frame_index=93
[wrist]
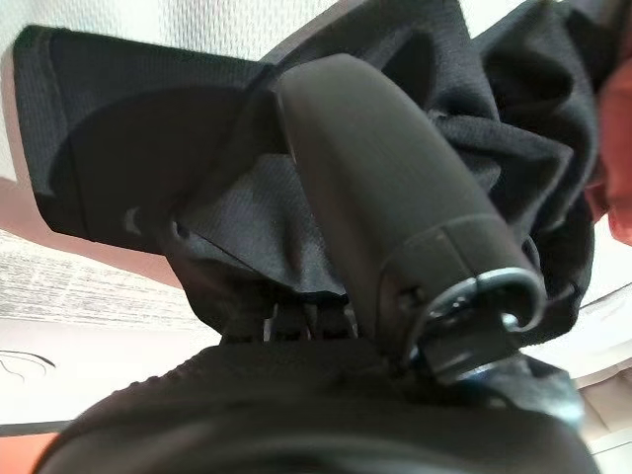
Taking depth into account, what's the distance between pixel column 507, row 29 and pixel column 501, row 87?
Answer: A straight line from pixel column 507, row 29 to pixel column 501, row 87 would be 0.028 metres long.
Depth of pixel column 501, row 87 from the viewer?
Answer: Relative to the camera, pixel column 501, row 87 sits at a depth of 0.166 metres.
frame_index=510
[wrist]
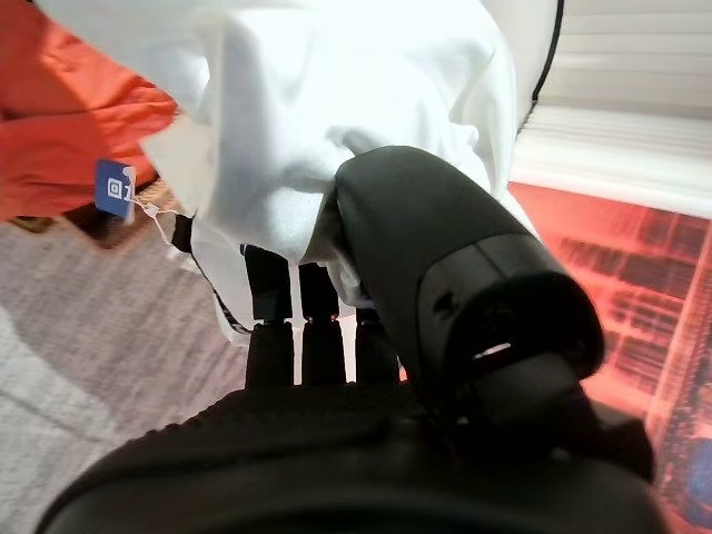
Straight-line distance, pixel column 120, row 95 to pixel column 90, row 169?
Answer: The direct distance between pixel column 120, row 95 and pixel column 90, row 169 works out to 0.106 metres.
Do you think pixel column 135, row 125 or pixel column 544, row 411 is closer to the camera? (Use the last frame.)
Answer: Of pixel column 135, row 125 and pixel column 544, row 411, the lower depth value goes to pixel column 544, row 411.
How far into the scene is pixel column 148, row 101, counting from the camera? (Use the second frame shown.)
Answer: Pixel column 148, row 101 has a depth from the camera of 0.459 metres.
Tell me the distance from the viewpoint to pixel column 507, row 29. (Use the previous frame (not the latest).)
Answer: The camera is separated from pixel column 507, row 29 by 0.156 metres.
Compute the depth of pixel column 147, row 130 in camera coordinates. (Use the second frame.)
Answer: Pixel column 147, row 130 lies at roughly 0.470 metres from the camera.
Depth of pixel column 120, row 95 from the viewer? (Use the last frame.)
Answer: Measured from the camera, pixel column 120, row 95 is 0.436 metres away.
